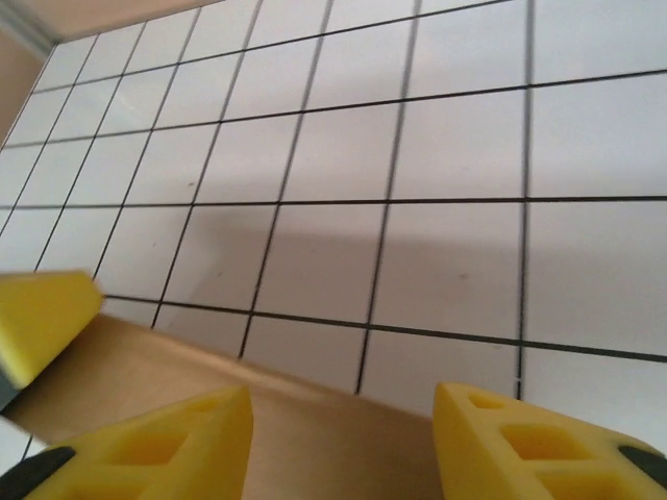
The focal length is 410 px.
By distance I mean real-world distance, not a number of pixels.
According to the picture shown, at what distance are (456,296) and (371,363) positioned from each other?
0.243 ft

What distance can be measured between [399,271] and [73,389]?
210 millimetres

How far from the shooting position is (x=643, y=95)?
283mm

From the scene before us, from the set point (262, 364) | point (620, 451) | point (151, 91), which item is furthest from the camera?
point (151, 91)

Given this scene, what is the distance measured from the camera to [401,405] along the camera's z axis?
265 mm

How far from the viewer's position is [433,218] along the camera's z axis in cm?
30.7

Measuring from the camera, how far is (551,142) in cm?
29.4

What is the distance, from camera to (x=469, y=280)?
28.0 cm

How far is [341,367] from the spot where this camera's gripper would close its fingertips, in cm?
20.2

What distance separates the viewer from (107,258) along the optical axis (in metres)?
0.42

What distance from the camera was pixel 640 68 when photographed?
291 millimetres

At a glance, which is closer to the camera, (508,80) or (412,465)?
(412,465)

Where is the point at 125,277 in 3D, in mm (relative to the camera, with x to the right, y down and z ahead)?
(-204, 23, 403)

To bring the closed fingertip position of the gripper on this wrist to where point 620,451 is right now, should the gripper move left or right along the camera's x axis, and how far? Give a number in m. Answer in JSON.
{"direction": "right", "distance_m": 0.041}

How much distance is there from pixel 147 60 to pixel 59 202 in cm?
21.7

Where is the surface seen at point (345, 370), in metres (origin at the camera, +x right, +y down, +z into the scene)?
(0.009, 0.081, 0.287)

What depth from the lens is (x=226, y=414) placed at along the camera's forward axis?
0.251ft

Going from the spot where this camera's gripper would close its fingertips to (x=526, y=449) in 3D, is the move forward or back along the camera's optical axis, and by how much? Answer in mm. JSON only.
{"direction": "back", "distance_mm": 22}

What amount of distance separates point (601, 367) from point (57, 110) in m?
0.70

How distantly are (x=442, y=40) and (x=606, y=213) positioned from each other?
0.21 m

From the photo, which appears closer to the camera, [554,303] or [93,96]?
[554,303]

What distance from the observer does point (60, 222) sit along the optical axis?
478mm

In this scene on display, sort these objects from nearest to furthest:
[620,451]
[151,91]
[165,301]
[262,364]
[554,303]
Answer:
[620,451]
[554,303]
[262,364]
[165,301]
[151,91]

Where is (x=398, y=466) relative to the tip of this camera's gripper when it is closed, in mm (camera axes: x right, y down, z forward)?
(16, 23, 17)

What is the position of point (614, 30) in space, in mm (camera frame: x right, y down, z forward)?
(214, -170, 310)

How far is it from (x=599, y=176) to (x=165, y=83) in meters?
0.48

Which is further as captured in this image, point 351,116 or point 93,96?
point 93,96
